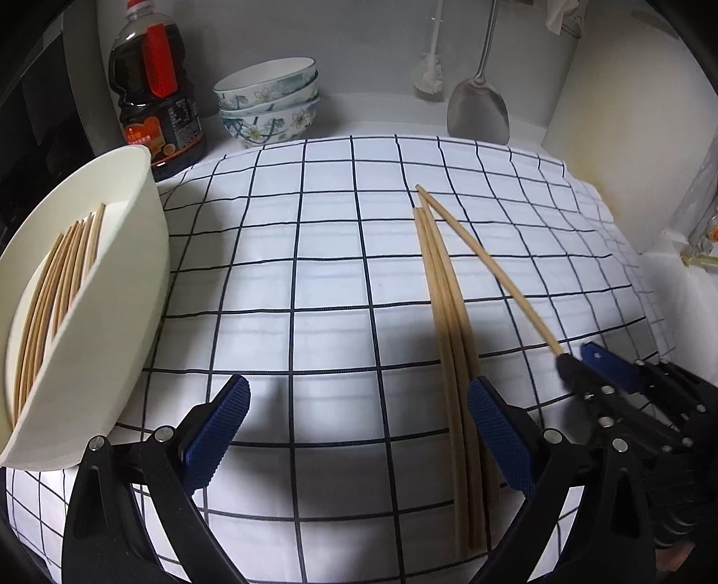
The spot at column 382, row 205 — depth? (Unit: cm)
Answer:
22.2 centimetres.
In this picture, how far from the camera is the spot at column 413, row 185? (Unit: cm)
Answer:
23.9 centimetres.
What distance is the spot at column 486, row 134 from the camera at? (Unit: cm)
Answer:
27.0 centimetres.
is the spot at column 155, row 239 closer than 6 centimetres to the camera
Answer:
No.
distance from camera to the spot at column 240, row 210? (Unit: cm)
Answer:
21.2 centimetres.
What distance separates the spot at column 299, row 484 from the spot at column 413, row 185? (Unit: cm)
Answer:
24.9 centimetres.
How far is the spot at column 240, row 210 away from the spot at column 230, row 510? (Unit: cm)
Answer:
21.8 centimetres.
